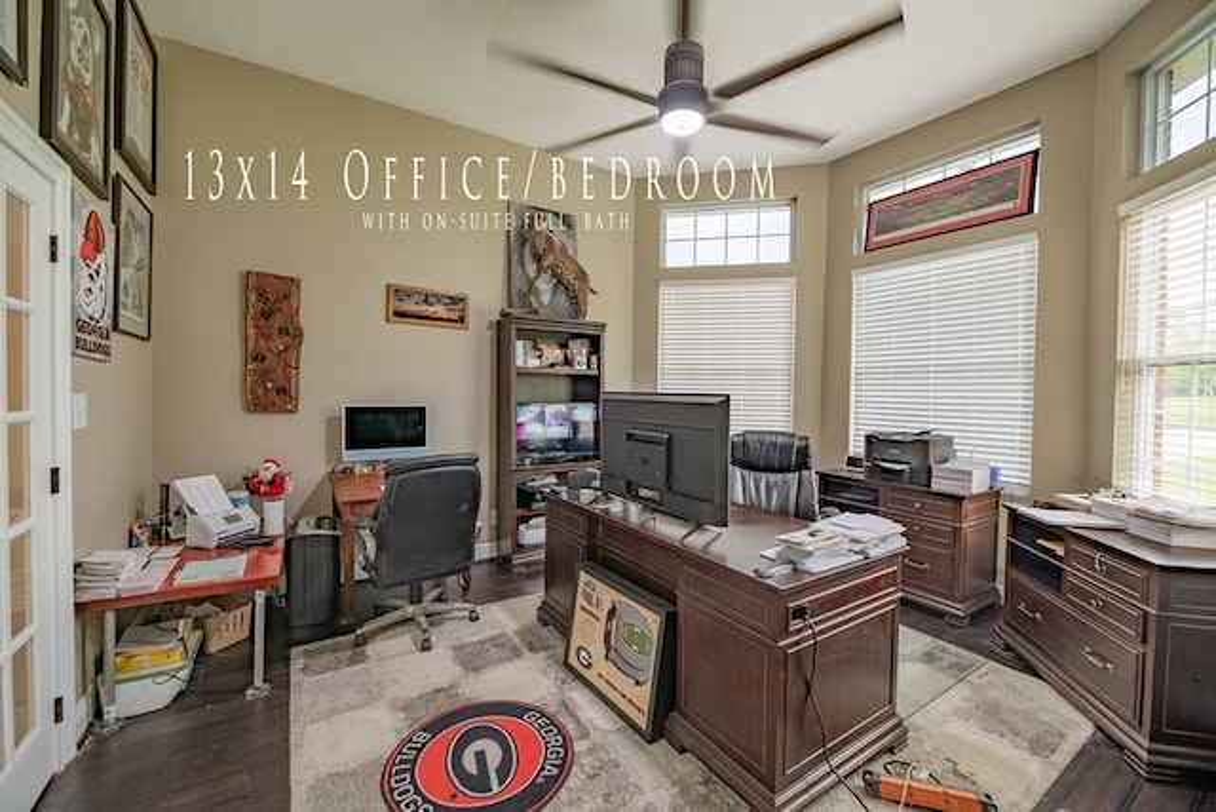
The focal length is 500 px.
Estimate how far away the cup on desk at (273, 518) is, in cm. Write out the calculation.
Edge pixels: (273, 498), (274, 537)
Real size: about 22.3 cm
Size in pixels = sqrt((274 - 273)^2 + (537 - 498)^2) = 39 px
Distance from the camera = focal length * real size / size in pixels = 500 * 22.3 / 39 = 285.9 cm
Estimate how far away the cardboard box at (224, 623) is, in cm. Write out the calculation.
Edge pixels: (249, 601), (205, 653)
Real size: about 37.3 cm
Size in pixels = sqrt((249 - 205)^2 + (653 - 601)^2) = 68 px
Distance from the camera = focal length * real size / size in pixels = 500 * 37.3 / 68 = 274.3 cm
